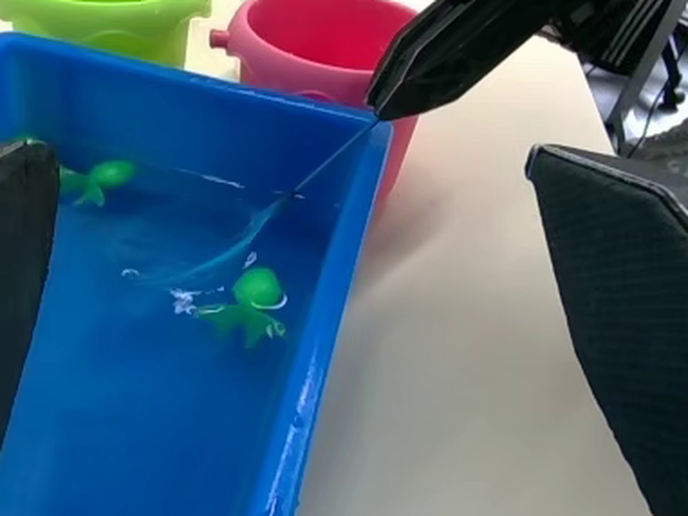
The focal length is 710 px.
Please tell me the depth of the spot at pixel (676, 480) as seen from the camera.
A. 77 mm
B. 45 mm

A. 77 mm

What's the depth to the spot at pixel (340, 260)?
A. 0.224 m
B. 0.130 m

A. 0.224 m

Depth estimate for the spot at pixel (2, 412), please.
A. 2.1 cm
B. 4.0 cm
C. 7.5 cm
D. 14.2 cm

C. 7.5 cm

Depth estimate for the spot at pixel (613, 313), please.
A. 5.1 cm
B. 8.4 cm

B. 8.4 cm

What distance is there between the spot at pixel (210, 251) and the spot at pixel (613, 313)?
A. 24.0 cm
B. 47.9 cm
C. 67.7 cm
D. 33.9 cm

A. 24.0 cm

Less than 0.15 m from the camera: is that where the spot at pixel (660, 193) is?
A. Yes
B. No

A. Yes

